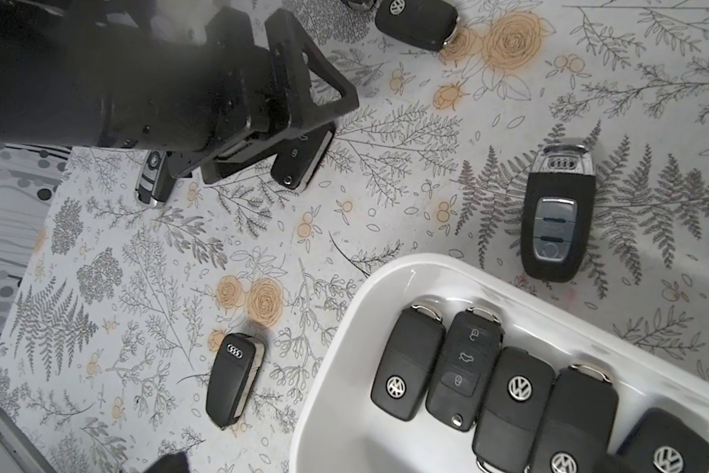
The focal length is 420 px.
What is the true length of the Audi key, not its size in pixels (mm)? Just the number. 70
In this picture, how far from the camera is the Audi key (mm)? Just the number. 317
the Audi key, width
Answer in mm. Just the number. 37
